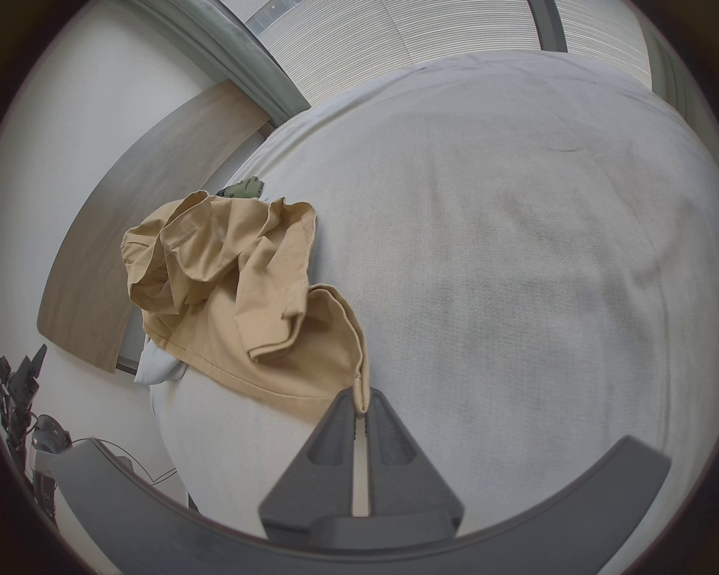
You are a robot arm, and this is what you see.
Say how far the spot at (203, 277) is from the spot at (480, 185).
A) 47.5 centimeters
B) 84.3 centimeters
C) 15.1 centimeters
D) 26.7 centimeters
D
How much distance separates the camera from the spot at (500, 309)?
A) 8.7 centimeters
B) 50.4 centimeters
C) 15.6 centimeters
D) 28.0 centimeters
A
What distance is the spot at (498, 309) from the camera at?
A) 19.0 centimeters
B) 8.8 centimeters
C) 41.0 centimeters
B
